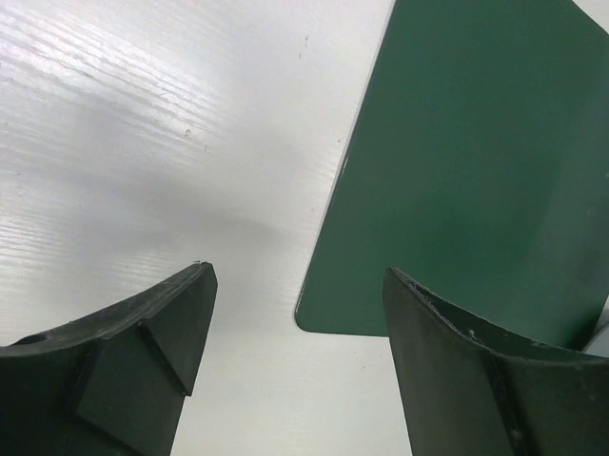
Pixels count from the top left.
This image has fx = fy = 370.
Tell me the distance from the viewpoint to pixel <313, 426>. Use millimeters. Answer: About 285 mm
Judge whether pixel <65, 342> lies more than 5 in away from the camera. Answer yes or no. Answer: No
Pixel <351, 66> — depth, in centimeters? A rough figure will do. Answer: About 22 cm
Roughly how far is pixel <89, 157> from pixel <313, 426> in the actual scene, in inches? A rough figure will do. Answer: About 9 in
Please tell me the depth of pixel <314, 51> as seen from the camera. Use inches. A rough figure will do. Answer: About 8 in
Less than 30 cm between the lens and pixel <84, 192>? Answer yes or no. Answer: Yes
